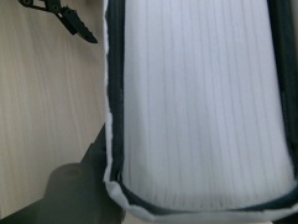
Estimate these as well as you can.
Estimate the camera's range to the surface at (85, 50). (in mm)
290 mm
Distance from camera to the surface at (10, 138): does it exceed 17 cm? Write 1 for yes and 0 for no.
1
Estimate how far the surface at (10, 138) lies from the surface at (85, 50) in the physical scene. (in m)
0.117 m
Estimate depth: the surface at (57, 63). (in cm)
28.9 cm
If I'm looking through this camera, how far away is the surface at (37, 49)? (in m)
0.294 m
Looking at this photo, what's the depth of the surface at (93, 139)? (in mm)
267 mm
